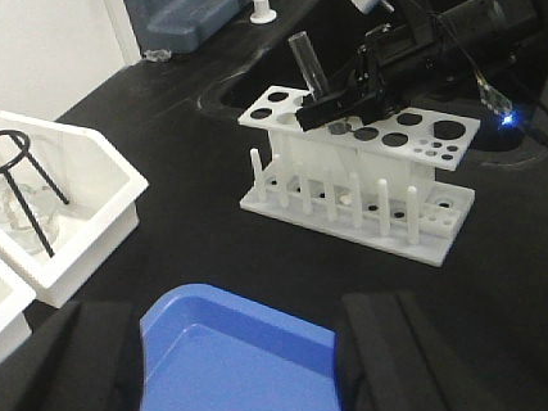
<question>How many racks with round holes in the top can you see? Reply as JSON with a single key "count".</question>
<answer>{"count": 1}</answer>
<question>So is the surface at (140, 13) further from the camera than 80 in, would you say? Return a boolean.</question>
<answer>False</answer>
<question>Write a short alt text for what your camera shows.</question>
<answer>A black robotic gripper holds a clear tube at a white holed rack on a dark tabletop, with white bins and a blue tray nearby.</answer>
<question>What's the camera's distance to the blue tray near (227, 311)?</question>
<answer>The distance between the lens and the blue tray near (227, 311) is 21 in.</answer>
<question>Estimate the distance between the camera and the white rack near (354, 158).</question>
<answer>The picture puts the white rack near (354, 158) at a depth of 24 in.</answer>
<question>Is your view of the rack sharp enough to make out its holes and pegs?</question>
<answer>Yes, they're clearly visible.</answer>
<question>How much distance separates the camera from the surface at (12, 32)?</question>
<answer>Measured from the camera, the surface at (12, 32) is 31 in away.</answer>
